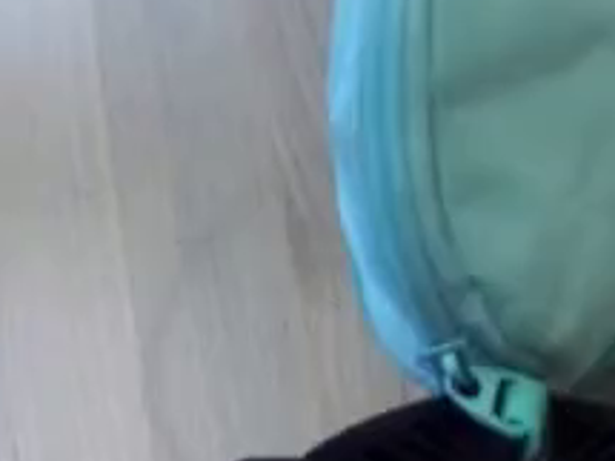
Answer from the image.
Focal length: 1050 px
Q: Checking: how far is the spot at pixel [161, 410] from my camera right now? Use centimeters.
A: around 27.2 cm
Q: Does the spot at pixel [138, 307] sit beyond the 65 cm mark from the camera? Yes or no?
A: no
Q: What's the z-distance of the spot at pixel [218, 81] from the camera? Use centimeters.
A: around 30.0 cm
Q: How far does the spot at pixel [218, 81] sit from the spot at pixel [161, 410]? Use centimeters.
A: around 9.1 cm
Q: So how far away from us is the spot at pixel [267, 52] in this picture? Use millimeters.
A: around 297 mm
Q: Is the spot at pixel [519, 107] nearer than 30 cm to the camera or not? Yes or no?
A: yes
